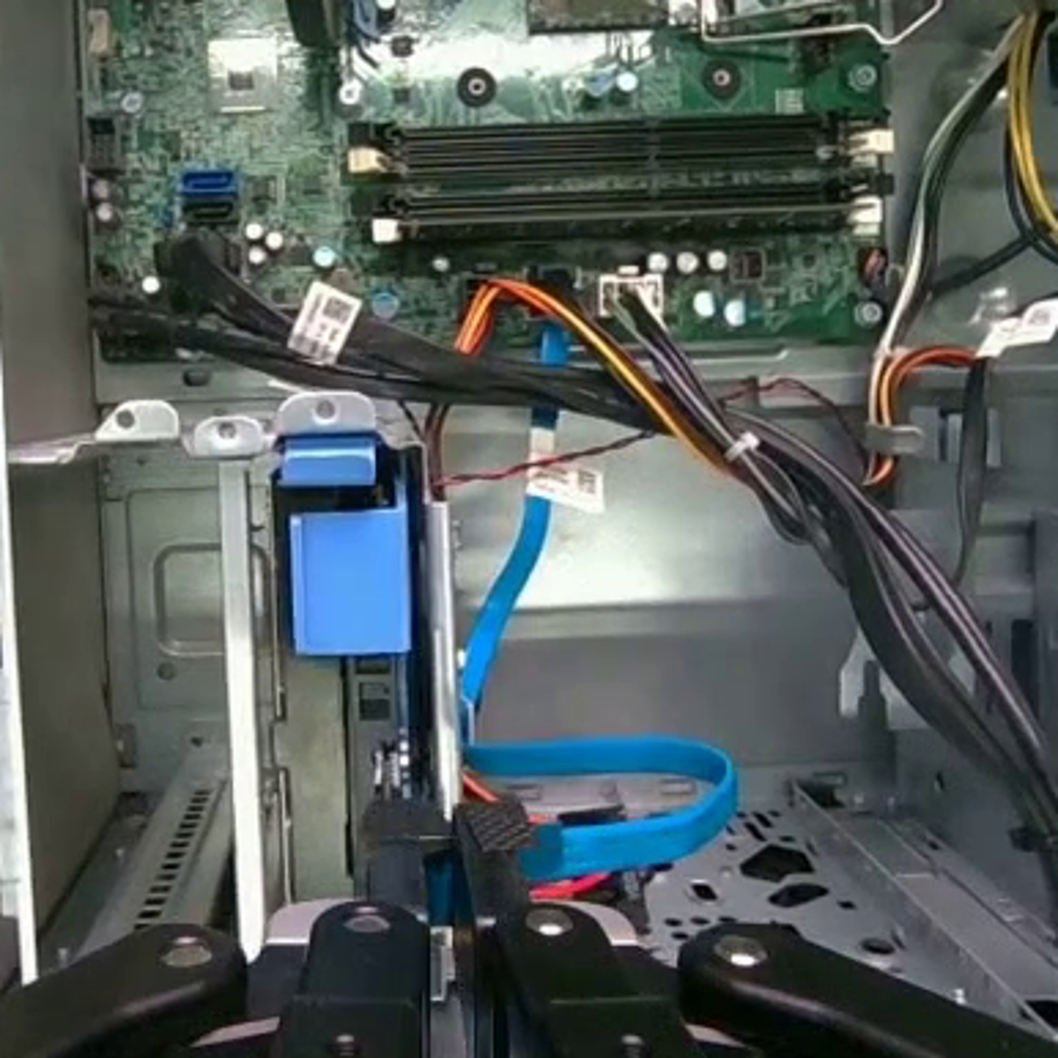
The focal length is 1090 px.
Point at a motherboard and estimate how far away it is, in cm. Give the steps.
Pixel: (404, 50)
Edge pixels: (83, 53), (881, 53)
Size in the image = 881 − 83 = 798 px
True size ≈ 24.5 cm
Depth = focal length × true size / size in the image = 1090 × 24.5 / 798 = 33.5 cm
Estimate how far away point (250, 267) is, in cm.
33.4
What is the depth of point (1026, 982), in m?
0.233
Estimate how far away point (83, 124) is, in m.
0.327
